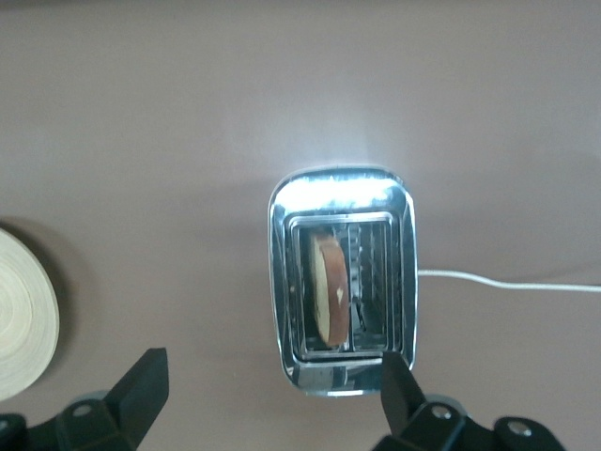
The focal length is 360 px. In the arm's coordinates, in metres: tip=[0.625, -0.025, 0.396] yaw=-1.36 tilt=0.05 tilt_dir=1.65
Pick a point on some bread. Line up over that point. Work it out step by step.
Bread: pixel (331, 292)
Where the gripper would land: (301, 260)
Offset right in the picture ≈ 0.028 m
Offset up in the picture ≈ -0.018 m
Picture right, in the arm's axes = (cos(yaw), sin(yaw)) = (cos(-1.36), sin(-1.36)) = (0.209, -0.978)
Picture up, in the arm's axes = (-sin(yaw), cos(yaw)) = (0.978, 0.209)
Move = offset right × picture right + offset up × picture up = 0.028 × (0.209, -0.978) + (-0.018) × (0.978, 0.209) = (-0.012, -0.031) m
Goal = tip + move = (0.625, -0.025) + (-0.012, -0.031) = (0.613, -0.056) m
Length of the move = √((-0.012)² + (-0.031)²) = 0.033 m
Already lined up (within 0.02 m)? 0.033 ≥ 0.02, so no
